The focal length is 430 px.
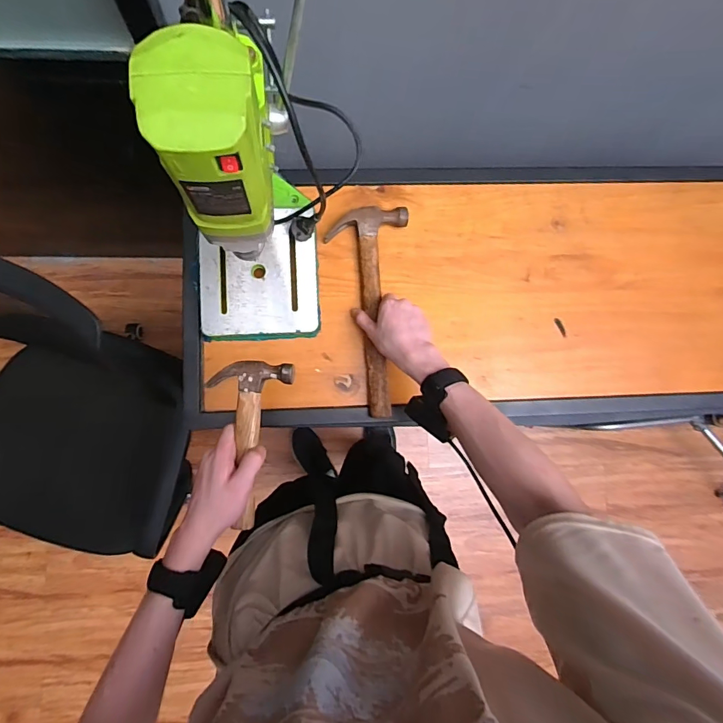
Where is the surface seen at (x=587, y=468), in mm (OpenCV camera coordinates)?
(722, 344, 1464)

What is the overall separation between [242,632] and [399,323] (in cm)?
40.4

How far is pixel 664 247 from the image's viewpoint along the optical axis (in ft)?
2.378

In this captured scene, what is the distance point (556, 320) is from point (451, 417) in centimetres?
30.0

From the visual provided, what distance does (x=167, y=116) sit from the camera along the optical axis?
9.89 inches

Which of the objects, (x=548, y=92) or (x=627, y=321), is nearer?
(x=627, y=321)

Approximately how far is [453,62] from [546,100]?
0.629 feet

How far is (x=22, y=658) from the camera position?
1283 millimetres

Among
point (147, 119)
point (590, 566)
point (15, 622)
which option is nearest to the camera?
point (147, 119)

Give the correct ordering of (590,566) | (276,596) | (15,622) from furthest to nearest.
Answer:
(15,622), (276,596), (590,566)

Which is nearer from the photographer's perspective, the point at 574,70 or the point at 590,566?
the point at 590,566

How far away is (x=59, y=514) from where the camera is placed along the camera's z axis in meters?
0.837

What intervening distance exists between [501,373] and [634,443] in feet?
3.467

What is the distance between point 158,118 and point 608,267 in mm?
688

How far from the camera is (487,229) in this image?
2.258ft

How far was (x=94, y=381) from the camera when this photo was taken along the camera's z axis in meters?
0.840

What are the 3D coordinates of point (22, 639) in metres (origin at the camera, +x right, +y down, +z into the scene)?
(-1.052, 0.858, 1.281)

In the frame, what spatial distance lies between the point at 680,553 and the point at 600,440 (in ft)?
1.438

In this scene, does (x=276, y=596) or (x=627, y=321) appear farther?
(x=627, y=321)

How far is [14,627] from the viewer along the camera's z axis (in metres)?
1.277

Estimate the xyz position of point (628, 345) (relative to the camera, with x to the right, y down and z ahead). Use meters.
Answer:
(0.416, -0.025, 0.713)

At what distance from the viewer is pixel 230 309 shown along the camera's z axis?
0.612m

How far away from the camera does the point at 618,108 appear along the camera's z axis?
840mm
